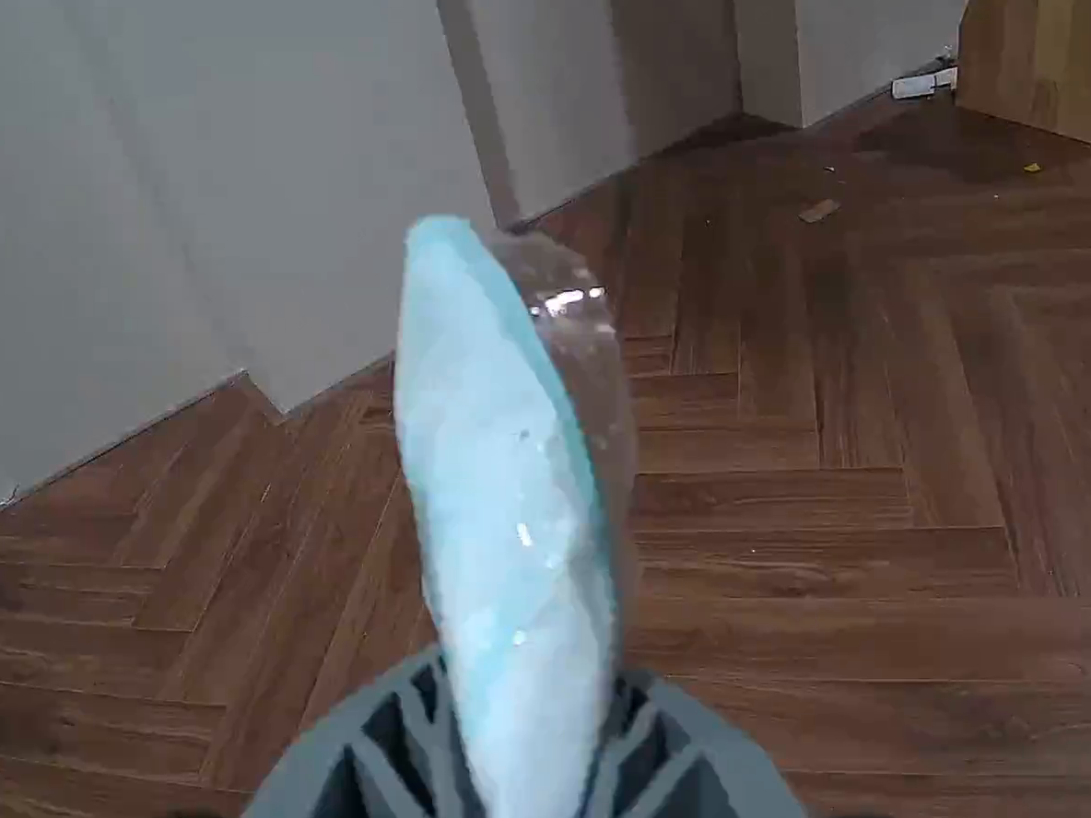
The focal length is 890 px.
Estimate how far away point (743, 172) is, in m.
1.86
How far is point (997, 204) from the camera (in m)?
1.58
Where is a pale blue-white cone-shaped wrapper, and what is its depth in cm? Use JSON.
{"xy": [508, 528], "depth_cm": 9.5}
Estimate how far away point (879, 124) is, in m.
1.90
